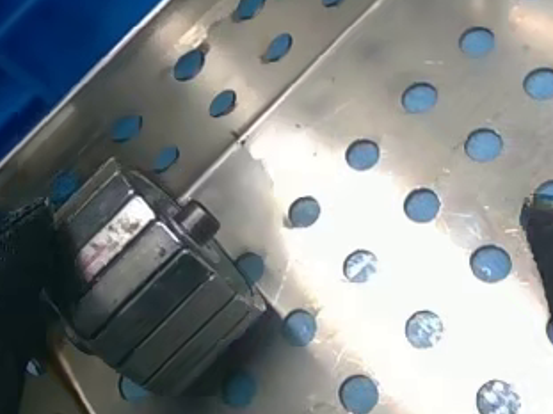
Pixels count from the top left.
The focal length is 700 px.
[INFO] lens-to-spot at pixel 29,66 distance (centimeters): 14
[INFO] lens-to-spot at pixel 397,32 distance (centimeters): 15
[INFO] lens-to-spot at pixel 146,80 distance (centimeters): 15
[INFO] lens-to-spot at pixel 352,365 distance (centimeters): 13
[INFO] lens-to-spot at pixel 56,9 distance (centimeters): 13
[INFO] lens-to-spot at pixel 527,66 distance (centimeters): 14
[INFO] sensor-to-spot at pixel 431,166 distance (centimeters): 14
